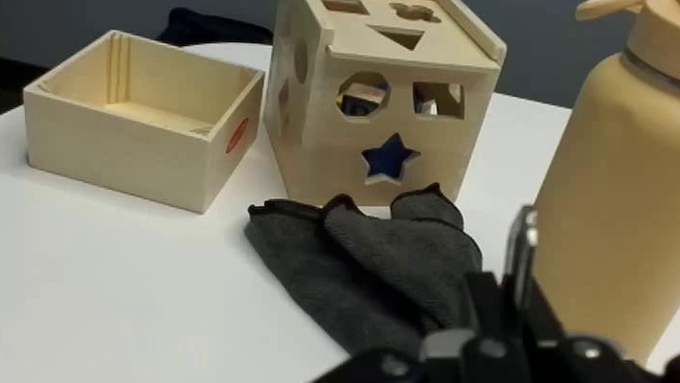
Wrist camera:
**Question:** Camera-to-slim silver metal spatula at (522, 251) range?
[A] 15.4 centimetres
[B] 3.7 centimetres
[C] 7.5 centimetres
**Answer:** A

**Question:** How far does the spot at (98, 25) lie from the point of view of this shot?
[A] 22.2 centimetres
[B] 93.7 centimetres
[C] 192.6 centimetres
[D] 45.6 centimetres
**Answer:** C

**Question:** Could you check which is nearer to the camera, the spot at (646, 321) or the spot at (7, 165)?
[A] the spot at (7, 165)
[B] the spot at (646, 321)
**Answer:** B

**Question:** Guess how far the spot at (371, 202) is from the lens.
[A] 19.0 centimetres
[B] 55.6 centimetres
[C] 32.5 centimetres
[D] 11.1 centimetres
**Answer:** B

**Question:** How far is the slim silver metal spatula at (522, 251) to the spot at (14, 266)?
[A] 68.3 centimetres
[B] 10.0 centimetres
[C] 19.0 centimetres
[D] 36.0 centimetres
**Answer:** D

**Question:** From the camera's point of view, is the spot at (434, 12) or the spot at (194, 262) farther away?
[A] the spot at (194, 262)
[B] the spot at (434, 12)
**Answer:** B

**Question:** I'm wondering how far the spot at (194, 262) is from the spot at (371, 202).
[A] 9.6 centimetres
[B] 15.8 centimetres
**Answer:** B

**Question:** At what distance from the camera does the spot at (14, 266) appear?
[A] 68.0 centimetres
[B] 42.5 centimetres
**Answer:** B

